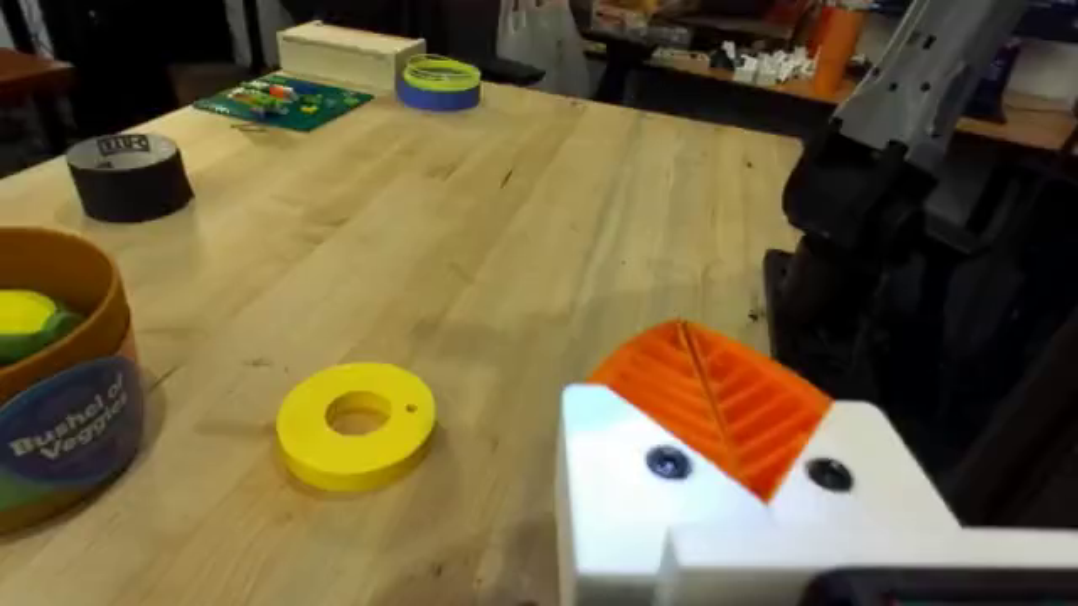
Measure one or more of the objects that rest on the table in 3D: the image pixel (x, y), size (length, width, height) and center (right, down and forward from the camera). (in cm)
- yellow ring: [320, 457]; [8.4, 8.4, 1.6]; [-10.5, 7.2, 35.4] cm

